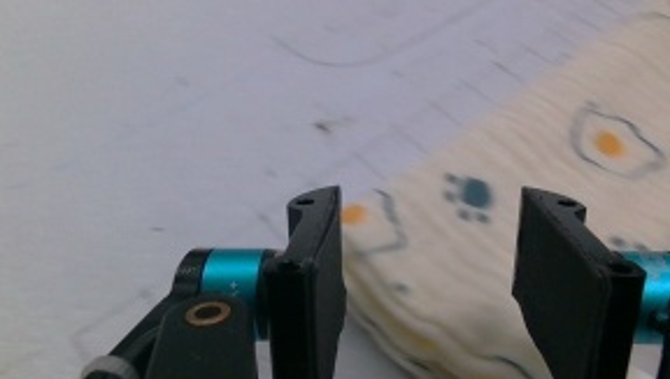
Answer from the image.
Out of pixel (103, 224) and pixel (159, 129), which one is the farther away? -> Pixel (159, 129)
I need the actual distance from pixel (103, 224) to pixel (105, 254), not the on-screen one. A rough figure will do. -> 1 centimeter
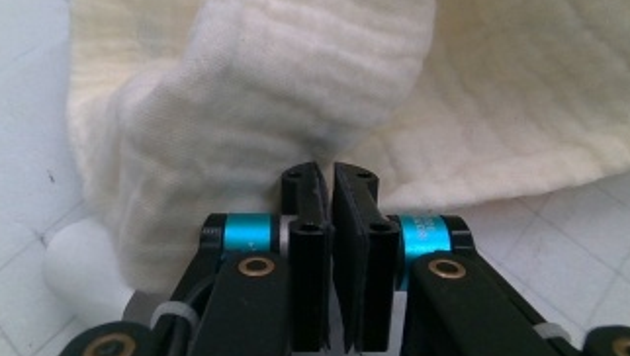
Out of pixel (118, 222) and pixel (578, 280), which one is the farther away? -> Pixel (578, 280)
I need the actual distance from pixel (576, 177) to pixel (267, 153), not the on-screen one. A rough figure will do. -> 9 centimeters
